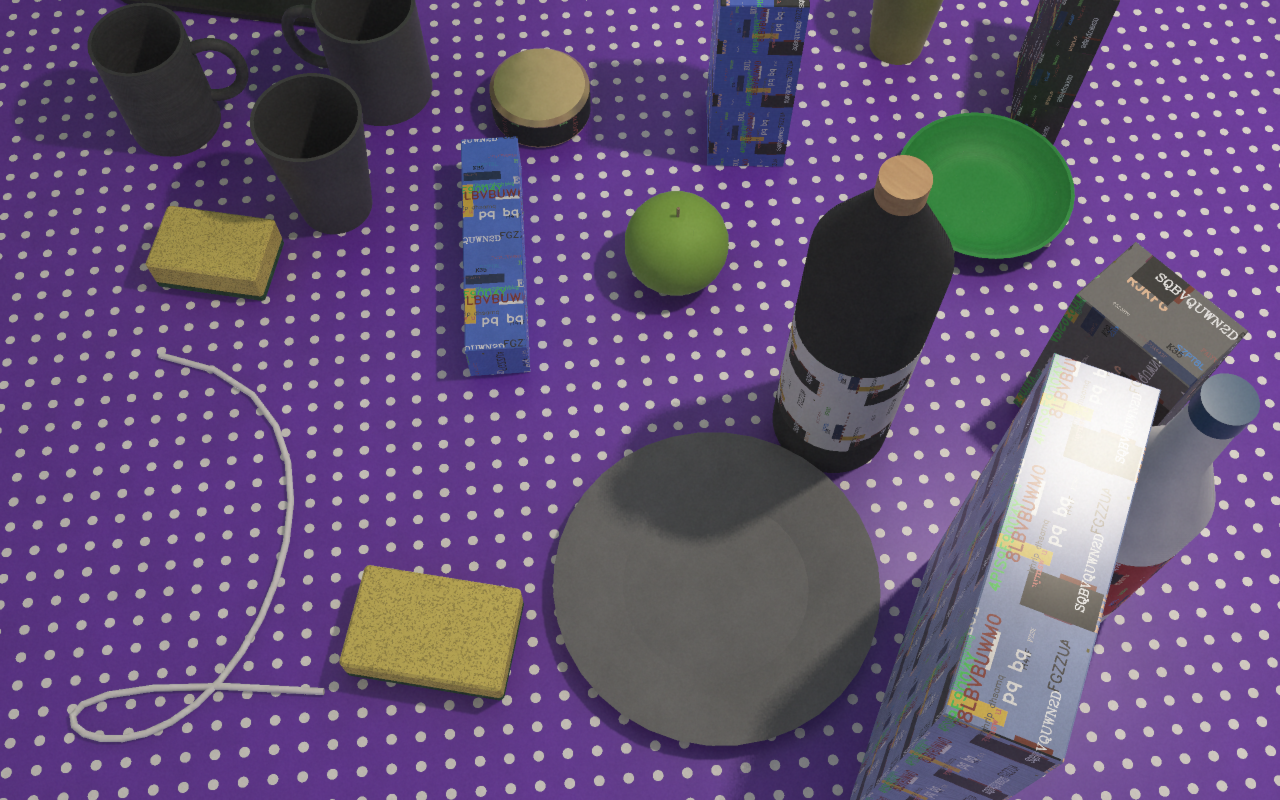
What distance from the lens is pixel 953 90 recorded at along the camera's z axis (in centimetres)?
113.9

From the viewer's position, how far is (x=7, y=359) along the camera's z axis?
101.6 cm

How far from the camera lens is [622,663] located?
35.41 inches

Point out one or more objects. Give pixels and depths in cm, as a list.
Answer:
- can (540, 97): 108.9 cm

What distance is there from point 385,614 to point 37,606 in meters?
0.256

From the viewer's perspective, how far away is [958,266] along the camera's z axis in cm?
105.8

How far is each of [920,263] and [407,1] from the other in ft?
1.778

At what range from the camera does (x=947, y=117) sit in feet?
3.584

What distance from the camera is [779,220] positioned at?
1077mm

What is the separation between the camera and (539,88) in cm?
109.3

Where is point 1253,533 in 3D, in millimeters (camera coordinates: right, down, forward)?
(451, 98, 956)

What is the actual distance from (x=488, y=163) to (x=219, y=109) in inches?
10.16

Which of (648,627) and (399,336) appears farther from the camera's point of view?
(399,336)

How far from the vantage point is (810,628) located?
91.6cm

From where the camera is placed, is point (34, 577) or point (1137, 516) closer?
point (1137, 516)

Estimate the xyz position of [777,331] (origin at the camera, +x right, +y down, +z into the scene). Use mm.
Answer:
(109, -54, 1030)

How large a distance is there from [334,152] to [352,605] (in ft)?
1.094

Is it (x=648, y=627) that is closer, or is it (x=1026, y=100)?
(x=648, y=627)
